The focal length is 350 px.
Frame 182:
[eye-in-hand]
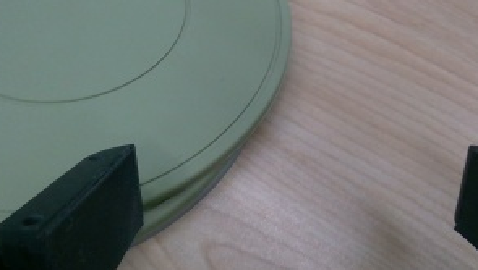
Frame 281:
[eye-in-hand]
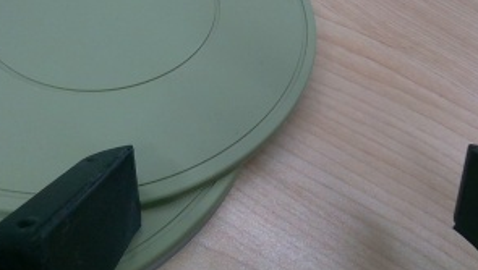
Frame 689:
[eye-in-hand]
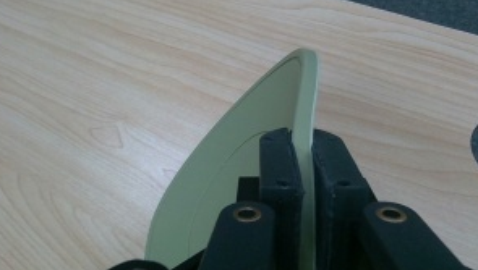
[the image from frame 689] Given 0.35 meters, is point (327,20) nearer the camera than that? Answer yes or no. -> Yes.
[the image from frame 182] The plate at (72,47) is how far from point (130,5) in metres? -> My estimate is 0.028 meters.
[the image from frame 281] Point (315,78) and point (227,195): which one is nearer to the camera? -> Should be point (227,195).
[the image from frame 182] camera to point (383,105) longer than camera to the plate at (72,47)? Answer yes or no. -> Yes.
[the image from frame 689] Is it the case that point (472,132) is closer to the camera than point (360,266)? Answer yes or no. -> No.
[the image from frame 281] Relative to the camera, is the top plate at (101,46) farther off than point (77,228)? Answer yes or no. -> Yes.
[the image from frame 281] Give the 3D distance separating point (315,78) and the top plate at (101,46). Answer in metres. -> Somewhere around 0.082 meters.
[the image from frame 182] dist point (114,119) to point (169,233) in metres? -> Roughly 0.040 meters in a straight line.
